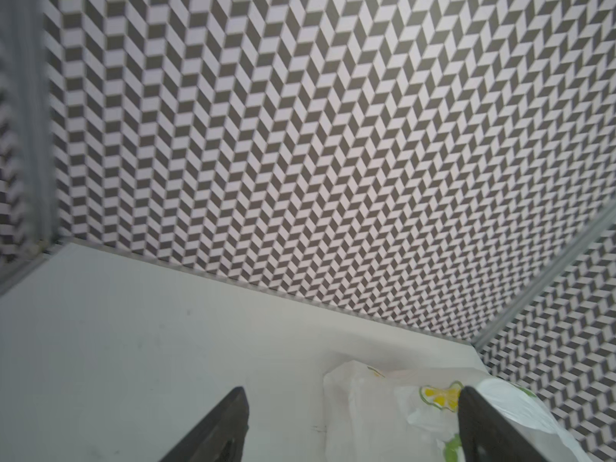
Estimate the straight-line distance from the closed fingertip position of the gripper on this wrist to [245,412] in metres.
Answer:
0.03

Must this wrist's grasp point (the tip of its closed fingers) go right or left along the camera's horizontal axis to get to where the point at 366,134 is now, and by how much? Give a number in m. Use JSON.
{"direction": "right", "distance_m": 0.105}

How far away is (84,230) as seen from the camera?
573 mm

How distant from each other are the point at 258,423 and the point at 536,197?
748mm

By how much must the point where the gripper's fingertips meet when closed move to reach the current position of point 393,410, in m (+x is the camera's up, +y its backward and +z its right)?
(-0.154, -0.211, 0.095)

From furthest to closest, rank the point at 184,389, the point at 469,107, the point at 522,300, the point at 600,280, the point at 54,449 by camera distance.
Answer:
the point at 522,300, the point at 600,280, the point at 469,107, the point at 184,389, the point at 54,449

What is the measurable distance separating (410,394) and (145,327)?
1.473 ft

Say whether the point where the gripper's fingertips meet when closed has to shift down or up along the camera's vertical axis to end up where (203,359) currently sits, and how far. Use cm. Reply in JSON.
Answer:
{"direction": "down", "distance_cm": 15.6}

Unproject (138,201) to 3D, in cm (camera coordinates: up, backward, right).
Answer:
(4.9, -54.7, -31.7)

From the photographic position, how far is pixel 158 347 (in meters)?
0.46

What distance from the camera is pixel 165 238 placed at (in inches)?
23.16

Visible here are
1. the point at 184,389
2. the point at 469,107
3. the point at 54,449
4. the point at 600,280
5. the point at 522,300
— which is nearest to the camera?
the point at 54,449

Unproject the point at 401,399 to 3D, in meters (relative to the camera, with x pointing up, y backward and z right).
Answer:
(-0.201, -0.303, 0.120)

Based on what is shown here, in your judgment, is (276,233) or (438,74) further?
(276,233)

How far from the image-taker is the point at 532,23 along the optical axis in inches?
16.06

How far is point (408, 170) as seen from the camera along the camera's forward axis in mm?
530

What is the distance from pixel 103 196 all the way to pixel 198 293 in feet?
0.78

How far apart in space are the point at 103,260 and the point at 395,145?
0.61 meters

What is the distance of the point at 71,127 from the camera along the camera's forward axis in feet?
1.58

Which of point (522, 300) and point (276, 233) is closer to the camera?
point (276, 233)

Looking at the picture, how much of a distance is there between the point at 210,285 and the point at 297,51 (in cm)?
45.4

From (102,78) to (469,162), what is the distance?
0.66 metres

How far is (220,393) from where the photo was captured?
0.43 metres

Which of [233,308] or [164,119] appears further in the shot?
[233,308]

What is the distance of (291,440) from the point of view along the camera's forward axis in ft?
1.34

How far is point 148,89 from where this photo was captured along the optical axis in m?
0.46

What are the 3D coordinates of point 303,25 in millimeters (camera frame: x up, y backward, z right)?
(289, -415, -1)
